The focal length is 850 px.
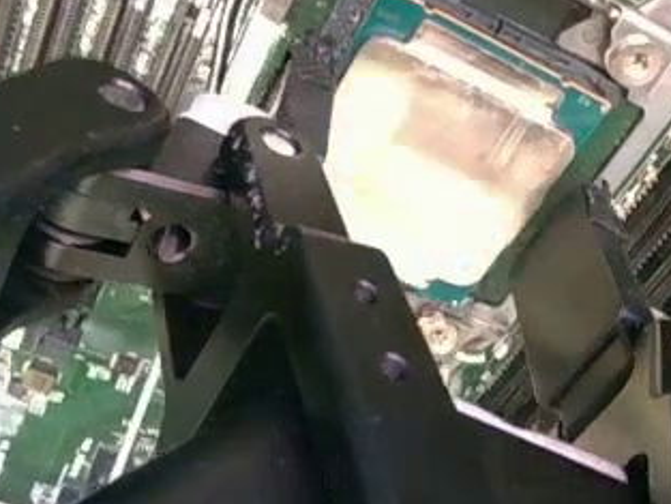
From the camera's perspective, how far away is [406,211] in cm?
15.6

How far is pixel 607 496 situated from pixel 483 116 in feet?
0.25

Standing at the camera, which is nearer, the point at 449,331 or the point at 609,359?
the point at 609,359

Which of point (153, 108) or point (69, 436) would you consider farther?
point (69, 436)

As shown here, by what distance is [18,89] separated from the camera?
3.80 inches

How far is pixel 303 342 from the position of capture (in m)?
0.08

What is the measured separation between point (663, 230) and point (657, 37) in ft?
0.14

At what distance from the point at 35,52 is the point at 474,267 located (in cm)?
8.8

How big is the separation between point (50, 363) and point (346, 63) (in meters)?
0.10

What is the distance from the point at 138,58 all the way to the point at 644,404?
10.0 cm

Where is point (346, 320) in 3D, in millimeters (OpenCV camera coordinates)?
(1, 6, 81)

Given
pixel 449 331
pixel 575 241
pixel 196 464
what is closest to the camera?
pixel 196 464

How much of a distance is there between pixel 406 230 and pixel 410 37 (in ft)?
0.12

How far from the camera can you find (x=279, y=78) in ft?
0.49

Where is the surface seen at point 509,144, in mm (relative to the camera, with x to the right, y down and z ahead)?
(31, -19, 148)

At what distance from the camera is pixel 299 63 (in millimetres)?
137

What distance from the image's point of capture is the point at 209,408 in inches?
3.89

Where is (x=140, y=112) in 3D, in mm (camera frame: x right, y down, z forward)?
(-23, -17, 104)

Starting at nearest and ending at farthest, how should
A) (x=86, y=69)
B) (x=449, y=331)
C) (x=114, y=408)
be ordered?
(x=86, y=69), (x=449, y=331), (x=114, y=408)

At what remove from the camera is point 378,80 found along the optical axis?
0.14 meters

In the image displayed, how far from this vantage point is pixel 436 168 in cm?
15.1

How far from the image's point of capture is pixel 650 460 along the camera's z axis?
0.303ft
